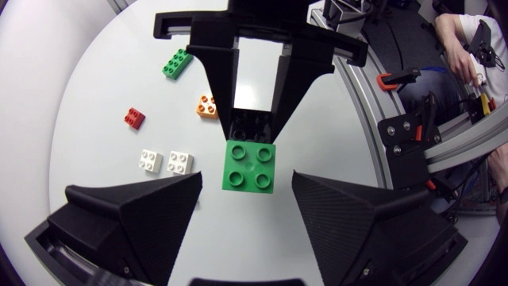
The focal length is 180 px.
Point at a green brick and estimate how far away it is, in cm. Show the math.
Location: (249, 163)
Opposite edges: (225, 164), (274, 169)
Size in the image = √((274 - 225)² + (169 - 164)²) = 49 px
Real size ≈ 3.0 cm
Distance = focal length × real size / size in the image = 180 × 3.0 / 49 = 11.0 cm
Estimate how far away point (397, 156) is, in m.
0.180
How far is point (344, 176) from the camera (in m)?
0.230
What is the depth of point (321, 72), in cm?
10.5
